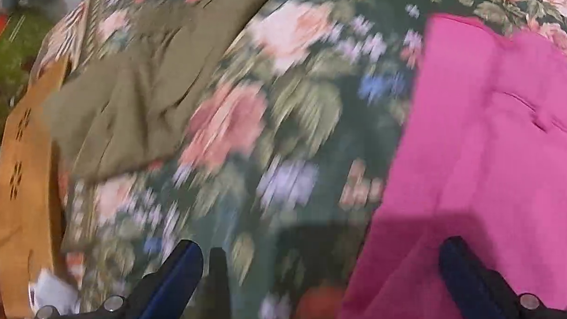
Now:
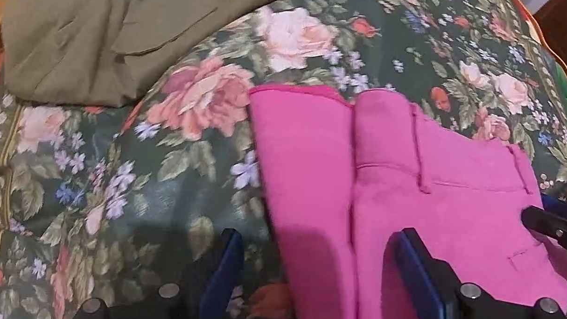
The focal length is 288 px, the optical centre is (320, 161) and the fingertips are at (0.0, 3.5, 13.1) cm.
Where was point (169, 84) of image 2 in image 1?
[193, 126]
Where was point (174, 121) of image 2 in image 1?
[202, 157]
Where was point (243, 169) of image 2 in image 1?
[269, 179]
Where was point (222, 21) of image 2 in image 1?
[224, 48]
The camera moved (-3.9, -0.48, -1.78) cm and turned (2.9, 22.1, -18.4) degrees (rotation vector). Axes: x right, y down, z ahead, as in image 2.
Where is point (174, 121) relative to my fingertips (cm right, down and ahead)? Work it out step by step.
Same point in image 1: (202, 157)
Lens distortion: large, but it has little effect on this depth
Without the rotation = (202, 157) rotated by (-2.9, -22.1, 18.4) degrees = (49, 104)
Disparity in x = 49 - 174 = -125 px
Pixels from centre = 49 - 320 = -271 px
Depth = (focal length * move right - pixels from centre * move ahead) / disparity = (288 * (-3.9) - (-271) * (-1.78)) / (-125) = (-1123.2 - 482.38) / (-125) = -1605.58 / (-125) = 12.8 cm
Right of the camera: about -7.2 cm
Down from the camera: about -2.0 cm
From the fingertips = (right, down, depth) - fingertips = (-7.2, -2.0, 12.8) - (0.0, 3.5, 13.1) = (-7.2, -5.5, -0.3) cm
Between the fingers? no
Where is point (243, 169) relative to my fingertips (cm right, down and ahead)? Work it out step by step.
Same point in image 1: (269, 179)
Lens distortion: small
Without the rotation = (269, 179) rotated by (-2.9, -22.1, 18.4) degrees = (134, 158)
Disparity in x = 134 - 243 = -109 px
Pixels from centre = 134 - 320 = -186 px
Depth = (focal length * move right - pixels from centre * move ahead) / disparity = (288 * (-3.9) - (-186) * (-1.78)) / (-109) = (-1123.2 - 331.08) / (-109) = -1454.28 / (-109) = 13.3 cm
Right of the camera = (x - centre x) * depth / focal length = (243 - 320) * 13.3 / 288 = -3.6 cm
Down from the camera = (y - centre y) * depth / focal length = (169 - 161) * 13.3 / 288 = 0.4 cm
From the fingertips = (right, down, depth) - fingertips = (-3.6, 0.4, 13.3) - (0.0, 3.5, 13.1) = (-3.6, -3.1, 0.2) cm
Between the fingers? no
